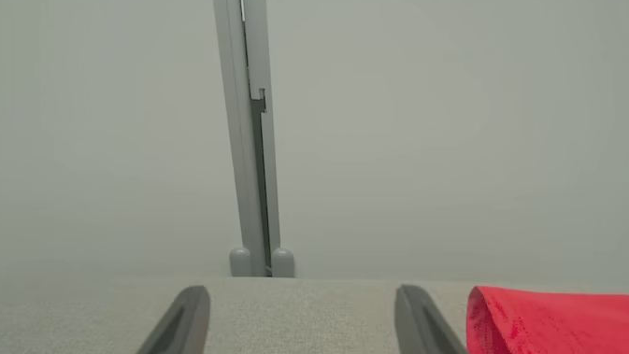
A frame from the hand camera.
The estimated distance from the surface at 534,36 to the surface at 91,80 is 25.1 in.
Taking the surface at 139,323 as the reference, the surface at 186,232 is farther away by 16.4 in.
The depth of the surface at 182,160 is 29.5 in.
From the viewpoint of this photo, the surface at 91,80 is 28.3 in away.
From the camera's viewpoint, the farther of the surface at 534,36 and the surface at 230,201 is the surface at 230,201.
The 3D distance between the surface at 230,201 and the surface at 186,232 comes to 4.0 in.
A string stretched from the surface at 139,323 to the surface at 182,160 would measure 16.2 in.
